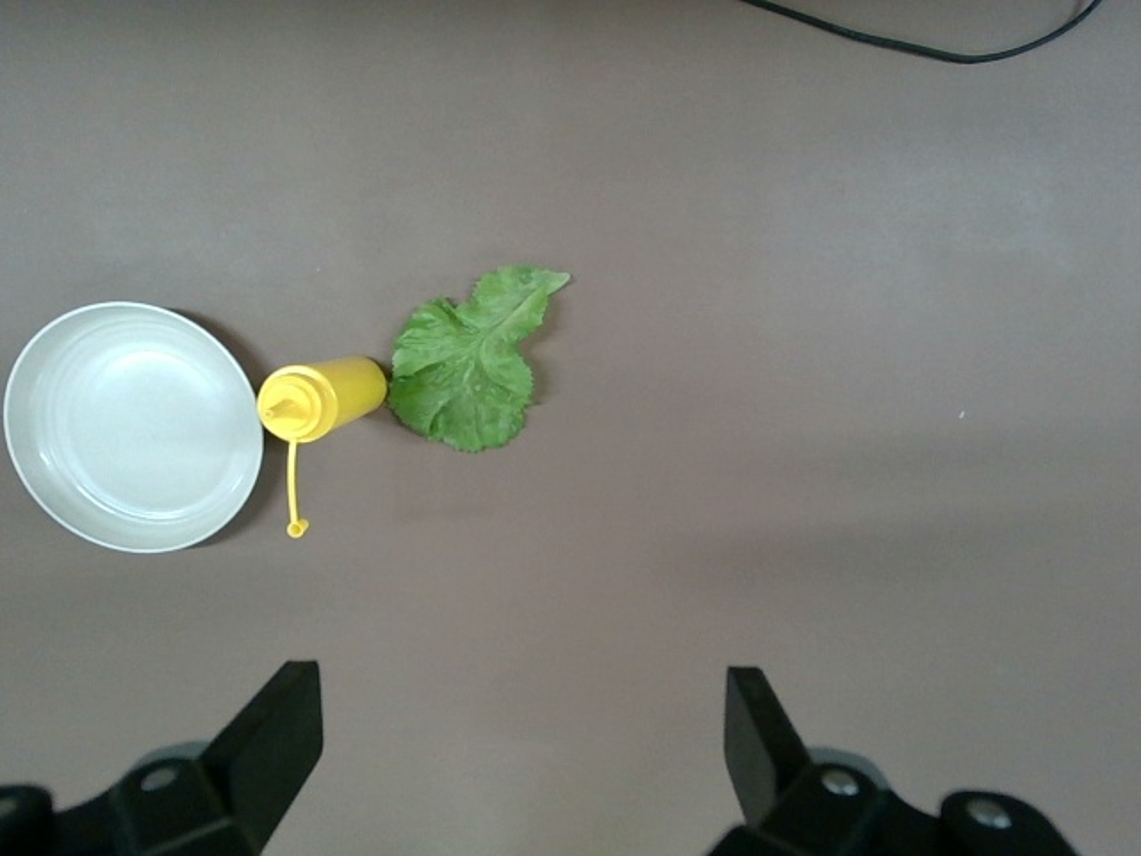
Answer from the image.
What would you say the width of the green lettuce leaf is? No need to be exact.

about 101mm

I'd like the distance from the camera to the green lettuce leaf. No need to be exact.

about 534mm

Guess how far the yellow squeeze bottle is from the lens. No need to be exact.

about 415mm

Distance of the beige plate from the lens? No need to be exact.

about 550mm

